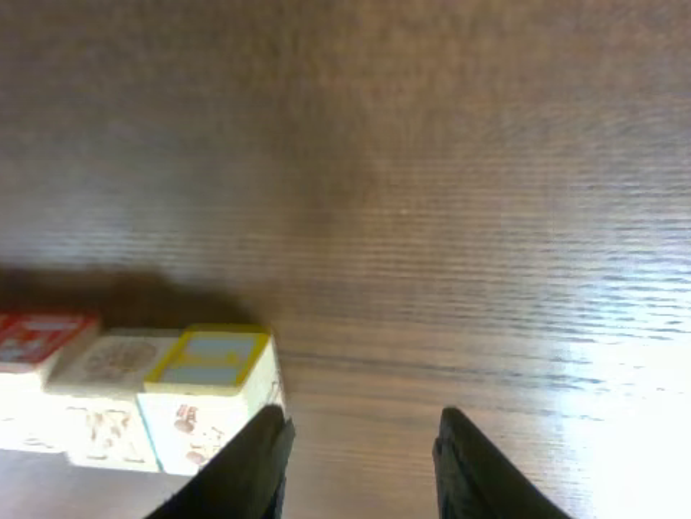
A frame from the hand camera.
depth from camera for the surface at (111, 212)
Use m. Number only. 0.138
Tell which is farther away: the surface at (32, 289) or the surface at (200, 237). surface at (32, 289)
Depth ordering question: the surface at (294, 415) in front of the surface at (32, 369) relative to the camera? Answer yes or no. no
Tell me the distance from the viewpoint to the surface at (372, 485). Use m. Number only. 0.167
How far do you reckon the surface at (32, 289) is from the surface at (141, 483)? Use m. Number only. 0.091
Tell me how far into the scene the surface at (141, 483) sits, measured from the camera. Use m. Number only. 0.191
What is the Euclidean distance between the surface at (32, 369) and the surface at (372, 485)? Use m. Number only. 0.115
